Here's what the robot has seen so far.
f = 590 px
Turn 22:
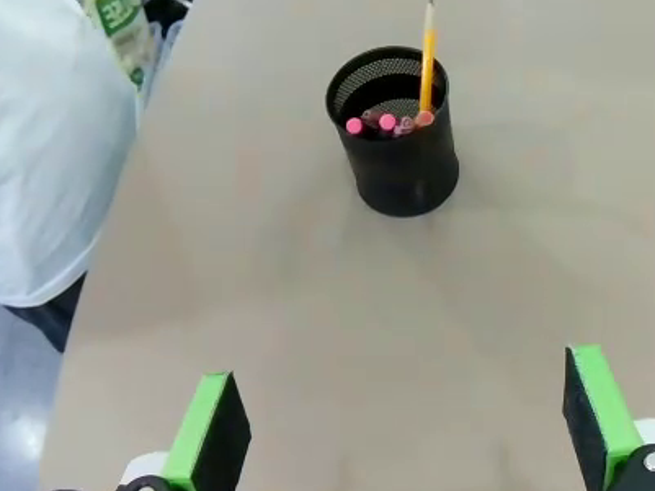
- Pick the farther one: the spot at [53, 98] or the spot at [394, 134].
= spot at [53, 98]
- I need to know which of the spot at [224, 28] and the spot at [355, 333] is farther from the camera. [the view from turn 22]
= spot at [224, 28]
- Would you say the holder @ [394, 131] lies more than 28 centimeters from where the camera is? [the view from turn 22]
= yes
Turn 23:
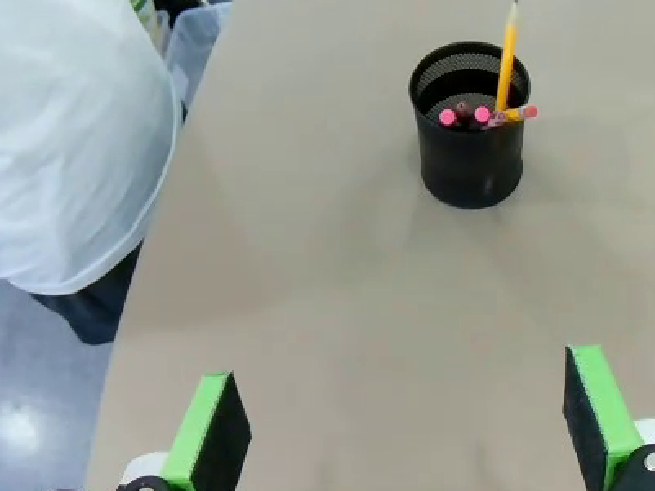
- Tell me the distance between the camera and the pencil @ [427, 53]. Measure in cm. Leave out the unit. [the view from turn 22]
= 37.4
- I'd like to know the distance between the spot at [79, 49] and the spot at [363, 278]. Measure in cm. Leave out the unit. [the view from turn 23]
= 33.2
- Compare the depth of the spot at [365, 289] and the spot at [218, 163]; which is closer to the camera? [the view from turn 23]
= spot at [365, 289]
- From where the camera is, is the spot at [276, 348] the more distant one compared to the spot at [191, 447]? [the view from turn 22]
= yes
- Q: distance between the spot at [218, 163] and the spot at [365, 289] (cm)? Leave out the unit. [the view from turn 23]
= 18.5
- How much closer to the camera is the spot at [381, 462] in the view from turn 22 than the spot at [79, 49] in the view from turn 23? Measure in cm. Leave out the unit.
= 12.3
